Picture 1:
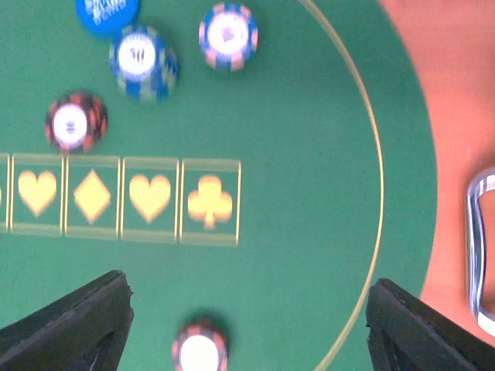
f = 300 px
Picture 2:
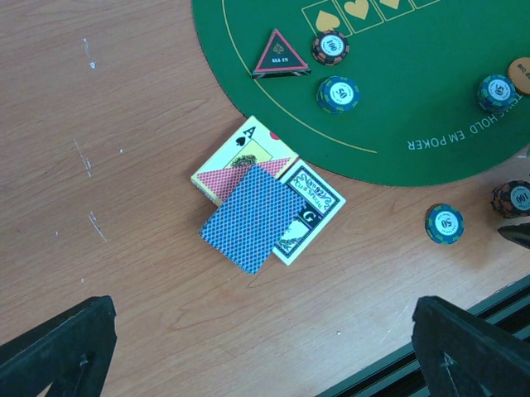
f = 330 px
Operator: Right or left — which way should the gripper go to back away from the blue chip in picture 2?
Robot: left
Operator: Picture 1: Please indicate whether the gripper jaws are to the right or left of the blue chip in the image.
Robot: right
